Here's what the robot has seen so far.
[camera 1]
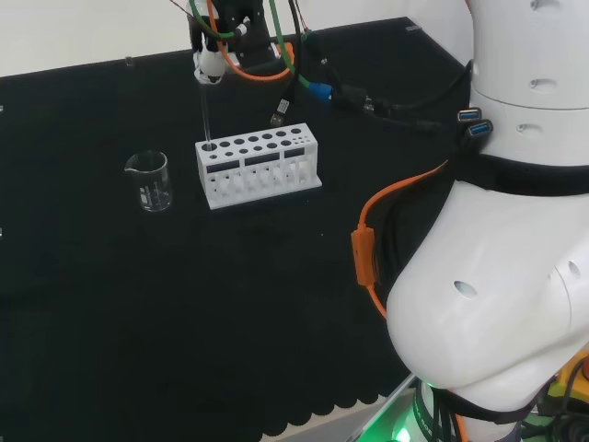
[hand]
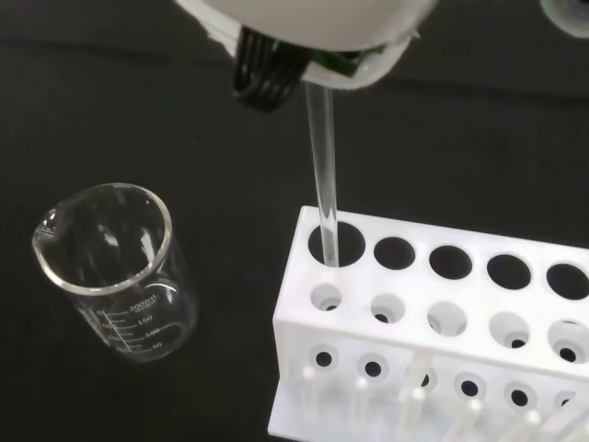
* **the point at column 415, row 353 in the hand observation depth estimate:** 27.0 centimetres.
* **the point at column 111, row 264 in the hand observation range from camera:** 34.0 centimetres.
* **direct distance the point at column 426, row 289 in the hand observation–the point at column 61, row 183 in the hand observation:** 29.7 centimetres.
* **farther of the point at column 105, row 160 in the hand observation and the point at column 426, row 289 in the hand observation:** The point at column 105, row 160 in the hand observation.
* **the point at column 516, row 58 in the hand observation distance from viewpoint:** 51.0 centimetres.
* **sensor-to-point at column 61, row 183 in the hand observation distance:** 43.6 centimetres.
